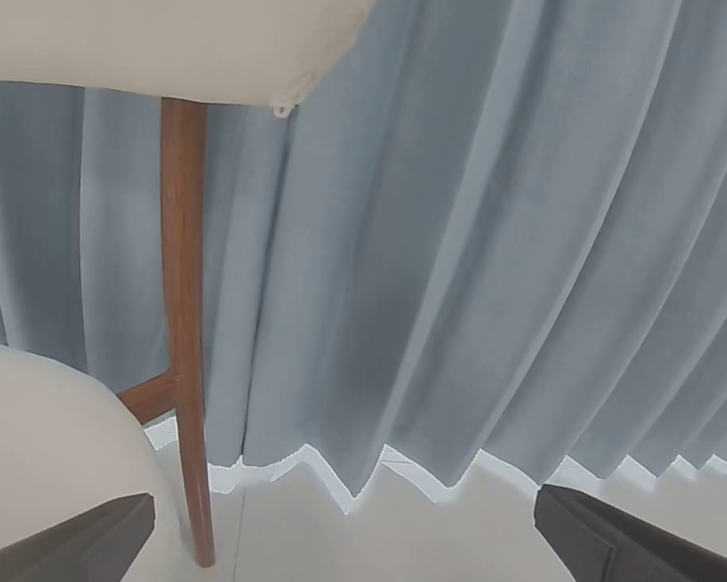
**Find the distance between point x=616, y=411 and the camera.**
741 millimeters

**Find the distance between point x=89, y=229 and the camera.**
421 millimeters

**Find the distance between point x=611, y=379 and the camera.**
643 millimeters

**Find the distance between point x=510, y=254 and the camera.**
558 millimeters

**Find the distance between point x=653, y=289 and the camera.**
572 millimeters

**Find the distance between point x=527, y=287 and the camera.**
557 millimeters

